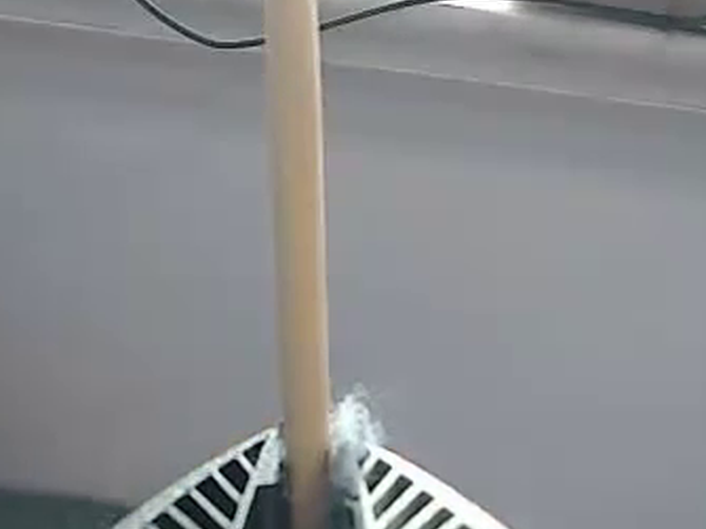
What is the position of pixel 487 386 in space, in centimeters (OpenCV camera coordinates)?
(6.5, 5.9, 45.9)

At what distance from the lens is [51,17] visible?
0.365 m

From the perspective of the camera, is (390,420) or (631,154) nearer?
(631,154)

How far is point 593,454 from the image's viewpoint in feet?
1.551

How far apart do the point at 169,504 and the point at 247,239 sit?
1.051 ft

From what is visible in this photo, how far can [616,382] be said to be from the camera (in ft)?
1.501

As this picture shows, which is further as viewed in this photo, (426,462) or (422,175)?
(426,462)

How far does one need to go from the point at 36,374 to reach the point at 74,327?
0.033m

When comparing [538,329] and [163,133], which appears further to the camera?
[538,329]

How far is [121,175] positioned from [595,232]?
0.694 ft

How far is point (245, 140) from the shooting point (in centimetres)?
41.4

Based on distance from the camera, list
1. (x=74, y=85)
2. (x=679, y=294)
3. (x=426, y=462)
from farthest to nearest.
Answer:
(x=426, y=462)
(x=679, y=294)
(x=74, y=85)

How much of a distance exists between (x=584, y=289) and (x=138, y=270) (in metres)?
0.205

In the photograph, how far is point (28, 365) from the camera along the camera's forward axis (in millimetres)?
457

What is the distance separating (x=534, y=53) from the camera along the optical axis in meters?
0.368

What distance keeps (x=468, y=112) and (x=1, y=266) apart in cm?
22.4

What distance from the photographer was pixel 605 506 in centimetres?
48.5

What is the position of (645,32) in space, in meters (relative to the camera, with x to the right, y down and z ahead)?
(0.110, -0.087, 0.366)

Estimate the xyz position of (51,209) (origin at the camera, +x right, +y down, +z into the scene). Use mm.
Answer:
(-136, -25, 427)

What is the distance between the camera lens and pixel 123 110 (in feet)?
1.345

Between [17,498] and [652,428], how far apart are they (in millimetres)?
321

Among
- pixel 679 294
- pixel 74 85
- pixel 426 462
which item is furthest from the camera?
pixel 426 462

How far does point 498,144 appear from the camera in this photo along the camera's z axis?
41.2 cm
